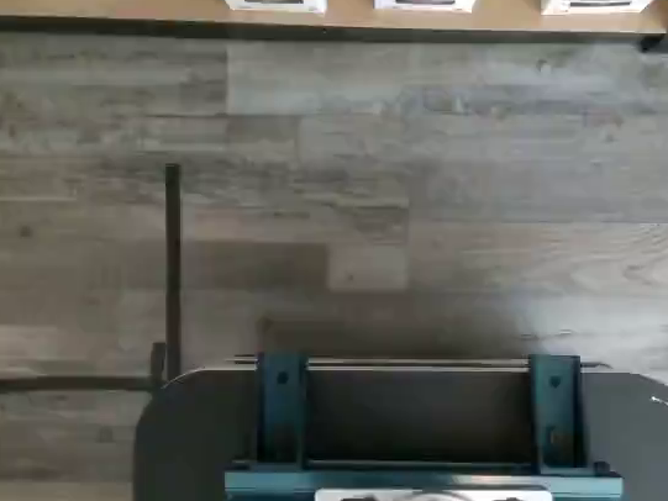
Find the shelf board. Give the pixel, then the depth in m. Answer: (182, 1), 0.939m
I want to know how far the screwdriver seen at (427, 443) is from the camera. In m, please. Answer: I don't see a screwdriver.
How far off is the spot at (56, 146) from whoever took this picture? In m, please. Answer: Roughly 1.022m from the viewpoint.
